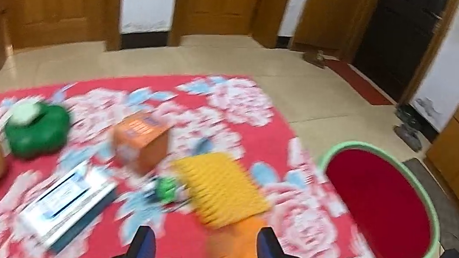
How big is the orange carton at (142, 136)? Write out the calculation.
Physical size ≈ 5.8 cm
Opposite edges: (124, 165), (155, 119)
Size in the image = √((155 - 124)² + (165 - 119)²) = 55 px
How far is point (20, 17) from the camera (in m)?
1.36
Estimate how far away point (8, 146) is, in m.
0.25
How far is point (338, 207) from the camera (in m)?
0.30
